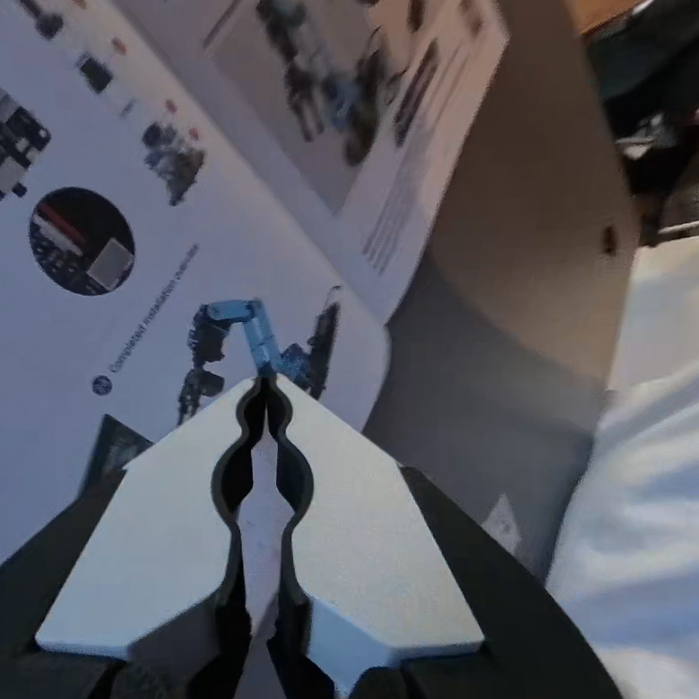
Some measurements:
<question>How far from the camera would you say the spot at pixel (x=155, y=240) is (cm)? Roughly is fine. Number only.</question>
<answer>14</answer>
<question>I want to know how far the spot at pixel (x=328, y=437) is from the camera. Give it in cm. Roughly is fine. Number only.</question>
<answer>10</answer>
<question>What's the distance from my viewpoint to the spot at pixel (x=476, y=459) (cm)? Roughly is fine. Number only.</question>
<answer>29</answer>
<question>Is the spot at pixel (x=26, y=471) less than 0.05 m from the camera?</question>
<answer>No.</answer>
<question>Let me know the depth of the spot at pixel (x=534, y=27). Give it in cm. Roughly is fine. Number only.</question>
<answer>37</answer>
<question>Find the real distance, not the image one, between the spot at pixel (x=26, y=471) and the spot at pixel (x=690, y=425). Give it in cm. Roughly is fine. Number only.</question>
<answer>34</answer>
